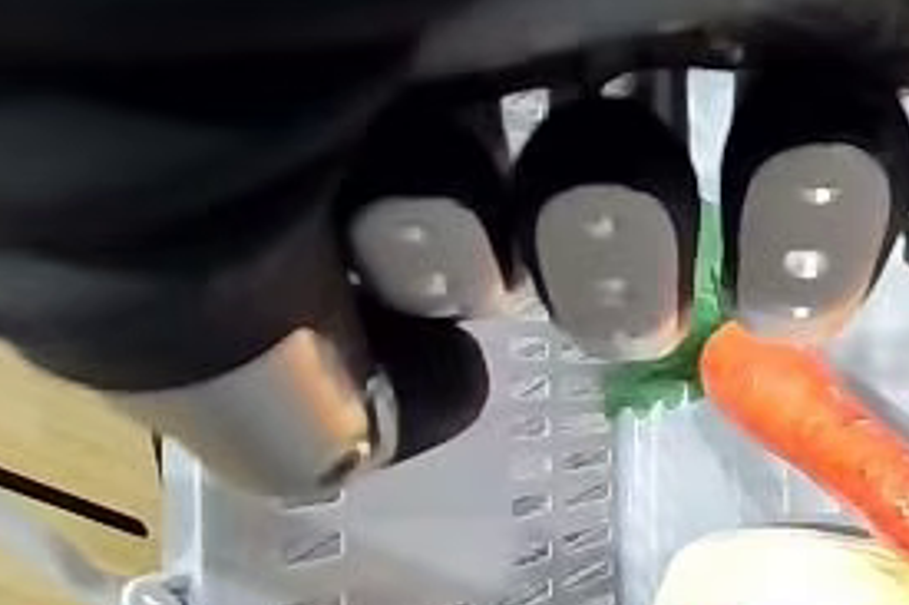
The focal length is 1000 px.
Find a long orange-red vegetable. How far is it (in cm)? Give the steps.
Location: (775, 388)
Edge pixels: (843, 500), (896, 433)
Span in the image = sqrt((896 - 843)^2 + (500 - 433)^2) = 85 px
Real span ≈ 2.8 cm
Distance from the camera = focal length * real span / span in the image = 1000 * 2.8 / 85 = 32.9 cm
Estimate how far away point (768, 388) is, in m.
0.34
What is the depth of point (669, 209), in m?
0.09
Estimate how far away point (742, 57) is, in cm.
7.9
